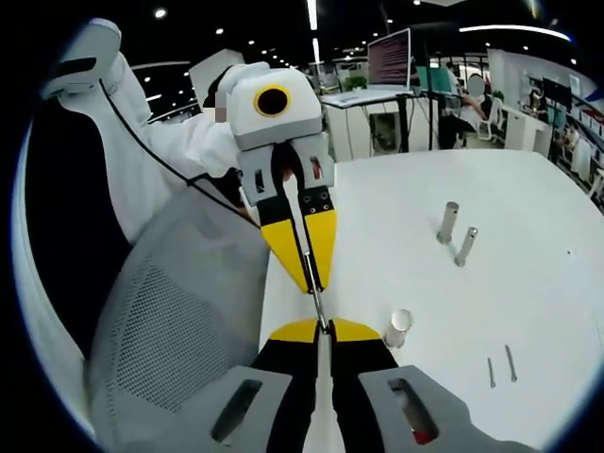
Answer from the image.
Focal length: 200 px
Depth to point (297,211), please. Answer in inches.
about 15.9in
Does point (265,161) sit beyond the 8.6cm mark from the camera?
yes
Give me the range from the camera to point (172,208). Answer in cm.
about 22.9cm
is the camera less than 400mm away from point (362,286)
yes
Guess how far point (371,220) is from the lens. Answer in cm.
about 33.9cm
